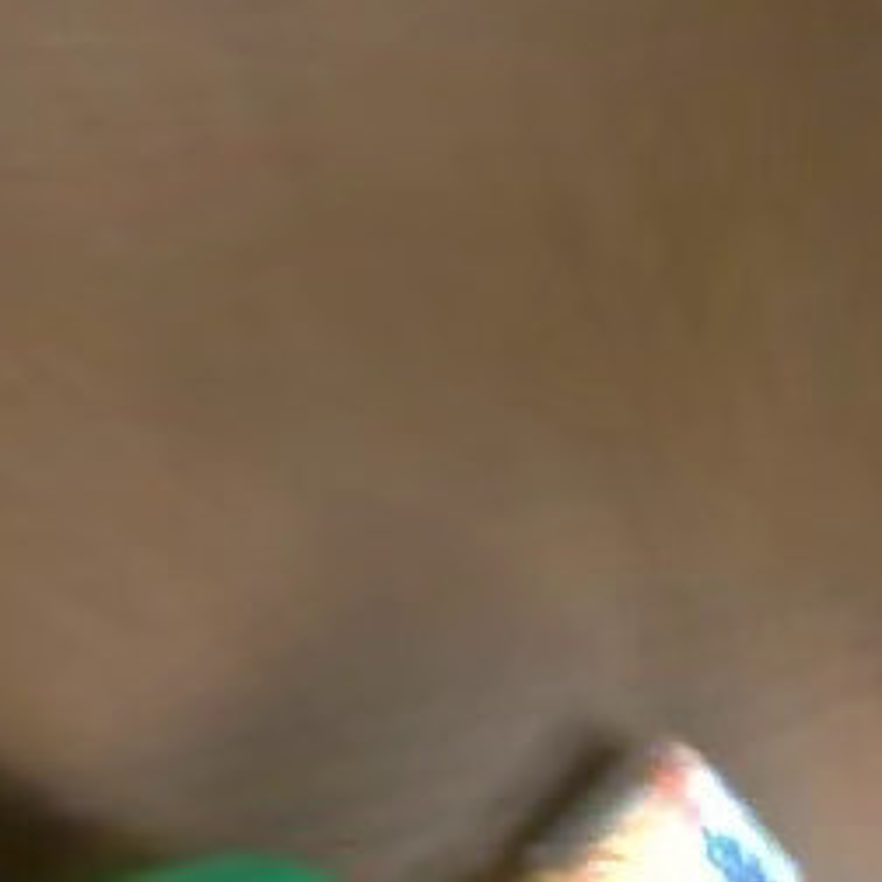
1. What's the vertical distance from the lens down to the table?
9.4 inches
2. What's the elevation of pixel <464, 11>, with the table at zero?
0.0 inches
